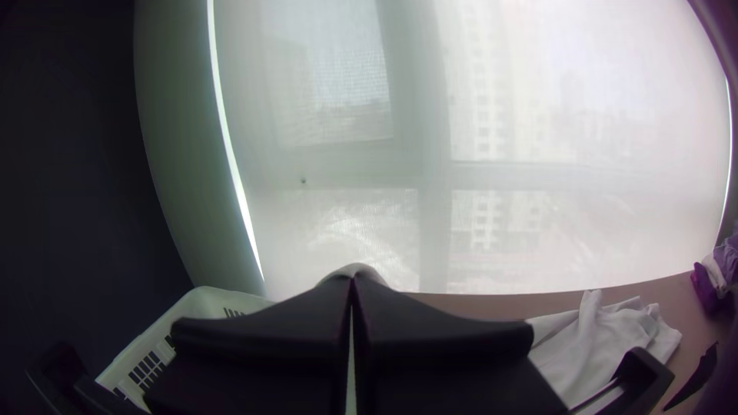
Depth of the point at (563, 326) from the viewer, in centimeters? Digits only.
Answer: 31.4
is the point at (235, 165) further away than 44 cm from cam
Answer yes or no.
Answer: yes
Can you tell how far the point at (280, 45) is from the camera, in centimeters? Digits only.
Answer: 55.2
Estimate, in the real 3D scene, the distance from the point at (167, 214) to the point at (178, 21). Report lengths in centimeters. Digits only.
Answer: 81.0
